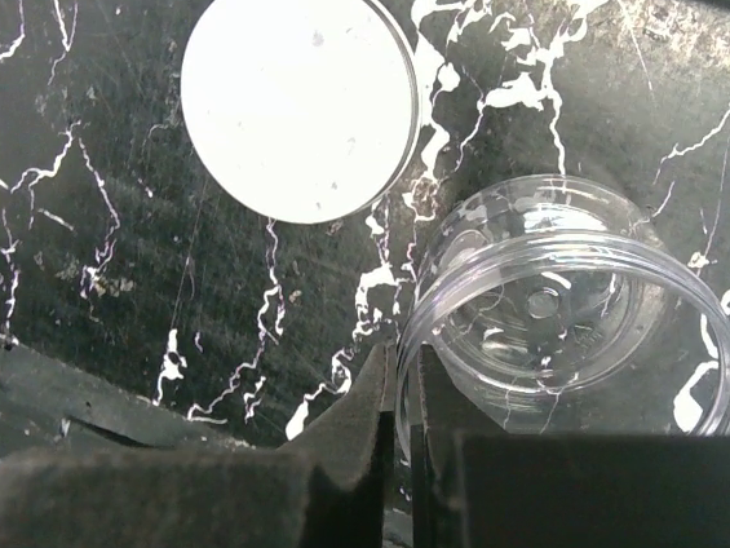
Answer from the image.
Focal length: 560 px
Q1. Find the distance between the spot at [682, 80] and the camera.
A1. 17.0 cm

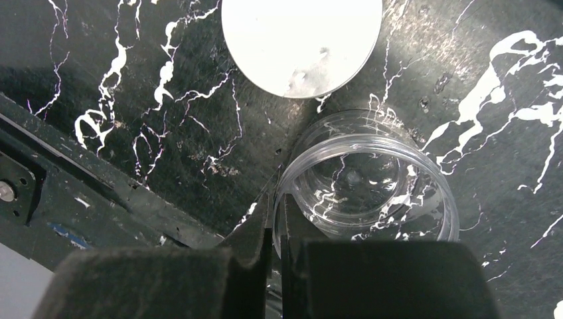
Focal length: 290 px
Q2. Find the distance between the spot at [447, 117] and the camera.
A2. 16.1 cm

